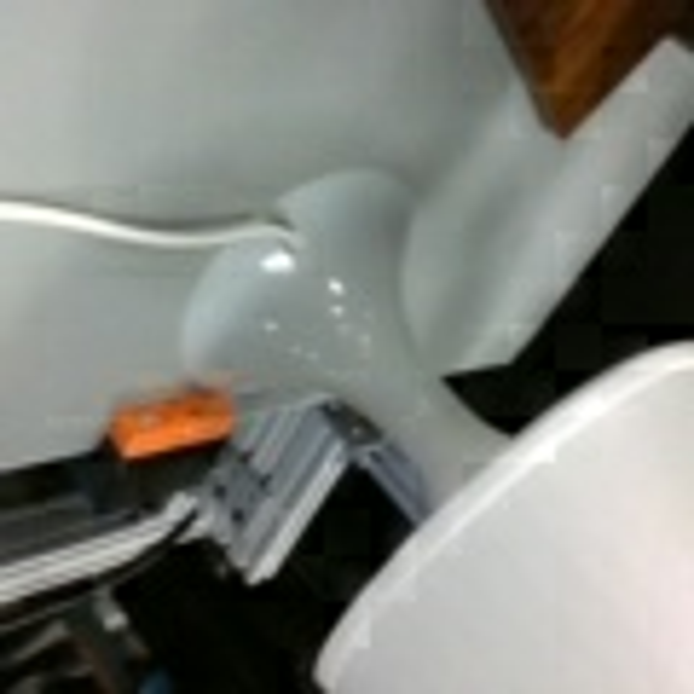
1. How far into the scene is the surface at x=234, y=419, counting from the camera, in centimeters? Just the number.
41.6
2. How far into the scene is the ribbed metal block @ x=280, y=482, counting from the camera, in centimeters? Just the number.
71.8
3. How far into the scene is the surface at x=332, y=303, counting from the camera, in centimeters? Just the number.
37.0
4. How far into the scene is the surface at x=141, y=297, counting from the camera, in centimeters? Just the number.
33.2
5. How far into the scene is the surface at x=66, y=575, counting from the camera, in centimeters? Just the number.
74.6
